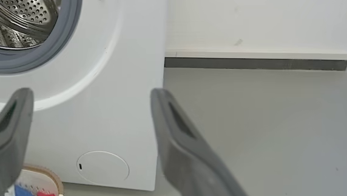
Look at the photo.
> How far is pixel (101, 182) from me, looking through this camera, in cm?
66.9 cm
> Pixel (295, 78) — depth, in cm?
117.8 cm
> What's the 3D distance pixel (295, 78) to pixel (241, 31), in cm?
24.7 cm
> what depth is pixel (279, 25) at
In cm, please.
112.3 cm
